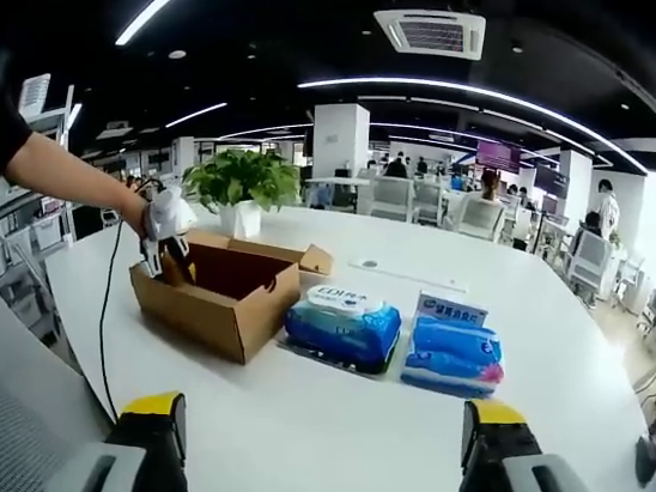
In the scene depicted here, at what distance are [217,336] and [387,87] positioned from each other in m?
5.518

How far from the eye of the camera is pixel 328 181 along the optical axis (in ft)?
12.919

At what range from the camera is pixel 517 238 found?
11.949 feet

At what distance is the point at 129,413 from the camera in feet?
0.189

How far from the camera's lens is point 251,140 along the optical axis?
586.5cm

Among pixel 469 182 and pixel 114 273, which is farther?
pixel 469 182

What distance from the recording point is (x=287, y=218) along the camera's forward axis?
1.114 metres

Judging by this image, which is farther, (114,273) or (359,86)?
(359,86)

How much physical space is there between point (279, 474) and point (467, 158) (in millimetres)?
6778

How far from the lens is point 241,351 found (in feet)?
0.926

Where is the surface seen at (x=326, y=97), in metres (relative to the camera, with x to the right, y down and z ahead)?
(-0.030, -3.457, 5.124)

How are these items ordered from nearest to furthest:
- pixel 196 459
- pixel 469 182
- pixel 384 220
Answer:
pixel 196 459
pixel 384 220
pixel 469 182

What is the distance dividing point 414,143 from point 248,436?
6775mm

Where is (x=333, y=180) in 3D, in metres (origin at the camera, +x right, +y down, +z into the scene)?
(0.088, -1.072, 4.009)

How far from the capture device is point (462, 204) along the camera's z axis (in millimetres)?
2067

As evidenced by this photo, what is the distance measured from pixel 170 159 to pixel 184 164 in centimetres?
69.7

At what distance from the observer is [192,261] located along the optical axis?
0.493 metres

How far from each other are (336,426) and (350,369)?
8.9 centimetres

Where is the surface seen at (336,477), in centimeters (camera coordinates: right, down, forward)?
(0.9, 20.3, 15.4)

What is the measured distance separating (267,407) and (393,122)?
681.3 centimetres

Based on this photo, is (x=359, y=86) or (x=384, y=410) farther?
(x=359, y=86)

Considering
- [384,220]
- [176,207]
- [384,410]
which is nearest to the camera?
[384,410]

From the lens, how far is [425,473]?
15.0 cm
